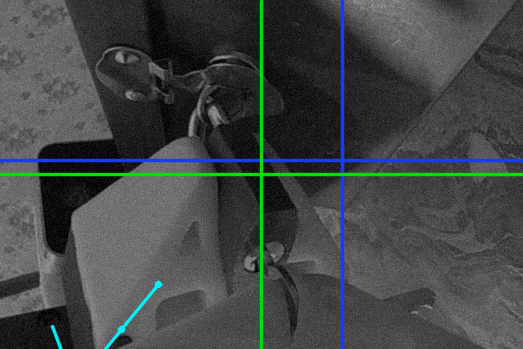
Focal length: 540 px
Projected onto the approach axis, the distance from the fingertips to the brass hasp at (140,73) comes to thirty-eight millimetres.
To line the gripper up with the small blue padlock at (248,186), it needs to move eight millimetres left.
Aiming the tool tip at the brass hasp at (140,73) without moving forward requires thirty-two millimetres left and twenty-eight millimetres up.
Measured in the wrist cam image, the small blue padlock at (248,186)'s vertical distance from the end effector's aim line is seventeen millimetres up.
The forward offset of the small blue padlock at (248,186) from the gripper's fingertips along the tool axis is twelve millimetres.
